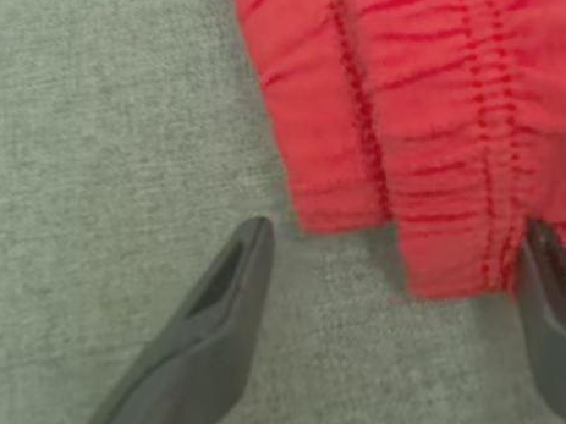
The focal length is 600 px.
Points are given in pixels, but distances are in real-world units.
<question>What distance is there between the spot at pixel <50, 88> and the spot at pixel <254, 126>?</question>
<answer>Approximately 4.0 centimetres.</answer>
<question>What distance is there between the spot at pixel <53, 64> and the spot at pixel <424, 318>?</question>
<answer>Approximately 8.7 centimetres.</answer>
<question>What distance is there between the spot at pixel <223, 60> and the spot at pixel <539, 146>?</question>
<answer>Approximately 6.5 centimetres.</answer>
